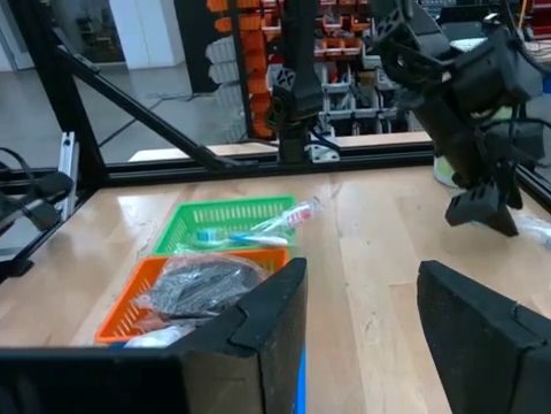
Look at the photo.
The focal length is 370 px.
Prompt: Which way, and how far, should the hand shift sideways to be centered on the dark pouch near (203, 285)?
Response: 11.8 centimeters left, more or less.

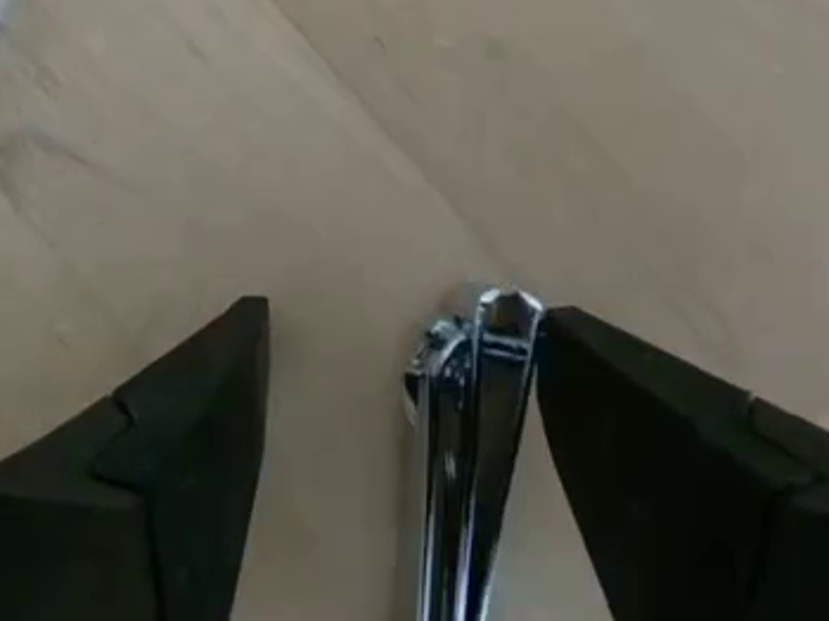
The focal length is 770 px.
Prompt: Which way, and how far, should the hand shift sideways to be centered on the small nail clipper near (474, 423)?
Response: 1.0 centimeters right, more or less.

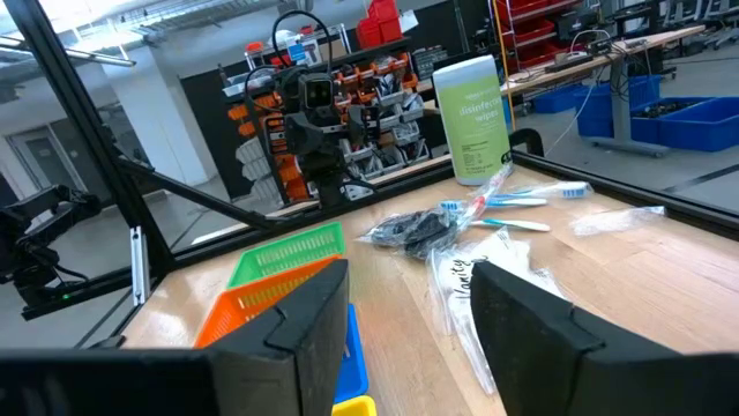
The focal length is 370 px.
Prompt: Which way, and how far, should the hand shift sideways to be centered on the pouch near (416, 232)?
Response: 4.8 centimeters right, more or less.

